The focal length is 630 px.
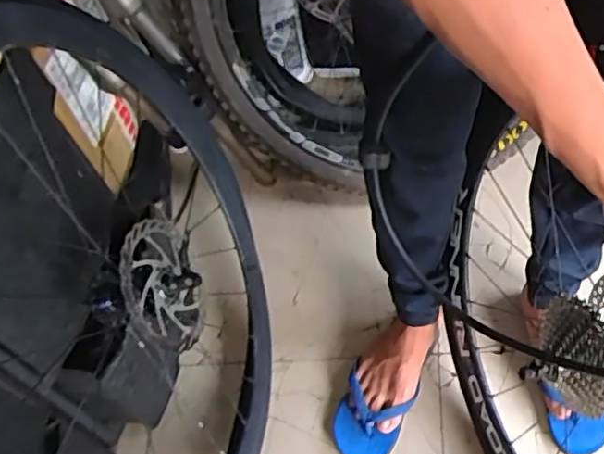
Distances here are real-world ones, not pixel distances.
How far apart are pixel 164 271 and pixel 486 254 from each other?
1.945 feet

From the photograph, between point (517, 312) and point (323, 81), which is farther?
point (323, 81)

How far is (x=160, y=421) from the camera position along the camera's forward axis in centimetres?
100.0

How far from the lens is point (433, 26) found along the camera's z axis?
1.242 feet

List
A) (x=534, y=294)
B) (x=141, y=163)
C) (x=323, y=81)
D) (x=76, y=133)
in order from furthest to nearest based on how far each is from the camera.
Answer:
(x=323, y=81), (x=141, y=163), (x=76, y=133), (x=534, y=294)

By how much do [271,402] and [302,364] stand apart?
0.262 feet

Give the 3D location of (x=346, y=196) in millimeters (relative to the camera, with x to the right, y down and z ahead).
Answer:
(95, -56, 1248)

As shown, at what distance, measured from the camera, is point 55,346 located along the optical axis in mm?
880

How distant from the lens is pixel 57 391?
0.91 m

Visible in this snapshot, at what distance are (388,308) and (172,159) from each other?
528 millimetres

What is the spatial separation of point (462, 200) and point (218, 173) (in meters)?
0.39

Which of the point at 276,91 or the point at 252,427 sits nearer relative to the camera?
the point at 252,427

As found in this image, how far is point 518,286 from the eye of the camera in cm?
106.0

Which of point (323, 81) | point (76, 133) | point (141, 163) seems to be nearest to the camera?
point (76, 133)

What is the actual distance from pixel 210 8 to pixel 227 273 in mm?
429

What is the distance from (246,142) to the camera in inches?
46.80

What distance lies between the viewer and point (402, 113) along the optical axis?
25.72 inches

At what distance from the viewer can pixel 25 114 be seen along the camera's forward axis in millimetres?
724

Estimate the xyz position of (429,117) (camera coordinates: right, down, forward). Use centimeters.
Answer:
(13.5, -11.2, 65.2)

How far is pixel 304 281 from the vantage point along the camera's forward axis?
1.15m

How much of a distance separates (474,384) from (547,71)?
24.39 inches

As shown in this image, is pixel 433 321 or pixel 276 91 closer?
pixel 433 321

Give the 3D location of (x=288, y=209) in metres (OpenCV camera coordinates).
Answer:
(-0.016, -0.029, 1.257)
